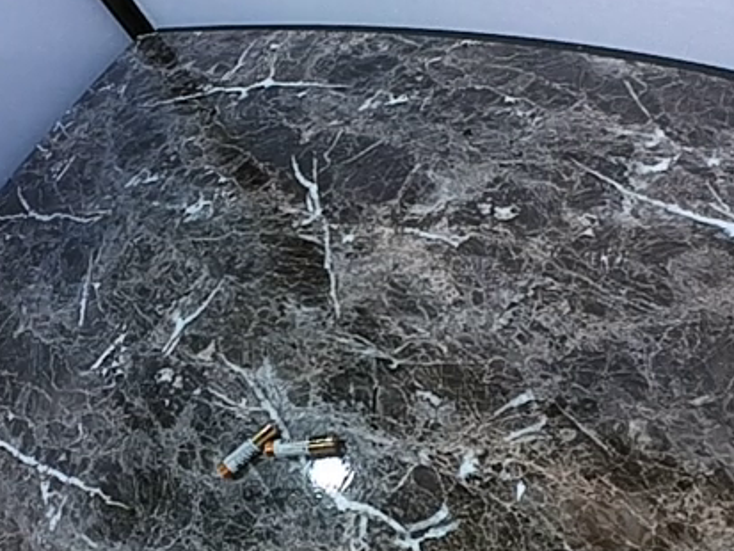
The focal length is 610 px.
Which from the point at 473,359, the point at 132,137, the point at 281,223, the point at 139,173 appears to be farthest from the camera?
the point at 132,137

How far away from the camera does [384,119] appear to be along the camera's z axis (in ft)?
1.579

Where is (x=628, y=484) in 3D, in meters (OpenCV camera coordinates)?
(0.129, 0.099, 0.267)

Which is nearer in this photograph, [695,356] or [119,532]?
[695,356]

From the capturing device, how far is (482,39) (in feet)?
1.641

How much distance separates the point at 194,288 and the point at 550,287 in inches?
10.21

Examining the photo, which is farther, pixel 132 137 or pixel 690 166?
pixel 132 137

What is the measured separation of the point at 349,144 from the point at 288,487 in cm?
27.2

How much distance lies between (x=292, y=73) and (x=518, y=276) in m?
0.336

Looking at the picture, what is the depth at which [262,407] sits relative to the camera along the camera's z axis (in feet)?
1.201

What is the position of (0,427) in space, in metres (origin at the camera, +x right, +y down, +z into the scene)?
(-0.308, 0.131, 0.440)

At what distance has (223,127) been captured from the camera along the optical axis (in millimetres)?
563

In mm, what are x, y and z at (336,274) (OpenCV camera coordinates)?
(-20, -1, 407)

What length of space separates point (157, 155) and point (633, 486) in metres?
0.514

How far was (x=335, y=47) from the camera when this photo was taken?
0.574m

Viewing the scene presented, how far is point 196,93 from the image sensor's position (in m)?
0.627

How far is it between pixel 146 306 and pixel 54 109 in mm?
498

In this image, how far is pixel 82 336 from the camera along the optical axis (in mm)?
466

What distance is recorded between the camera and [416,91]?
48.8cm

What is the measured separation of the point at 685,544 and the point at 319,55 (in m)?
0.515

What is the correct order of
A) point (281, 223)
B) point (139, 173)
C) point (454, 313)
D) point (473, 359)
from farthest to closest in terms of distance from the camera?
point (139, 173) > point (281, 223) > point (454, 313) > point (473, 359)

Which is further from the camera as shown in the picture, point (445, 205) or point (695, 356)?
point (445, 205)

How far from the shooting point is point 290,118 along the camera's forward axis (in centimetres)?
53.1
